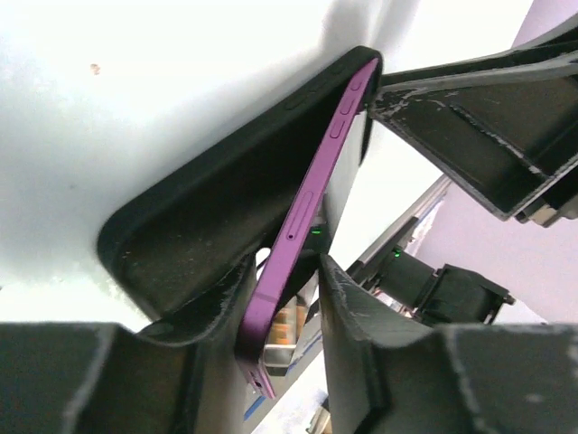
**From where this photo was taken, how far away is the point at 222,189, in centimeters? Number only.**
12.3

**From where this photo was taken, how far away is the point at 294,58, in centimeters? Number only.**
13.2

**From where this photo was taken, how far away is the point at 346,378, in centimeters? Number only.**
7.4

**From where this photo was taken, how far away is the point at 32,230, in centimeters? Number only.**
8.4

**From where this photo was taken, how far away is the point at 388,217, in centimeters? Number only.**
41.2

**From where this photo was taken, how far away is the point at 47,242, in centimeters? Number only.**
8.9

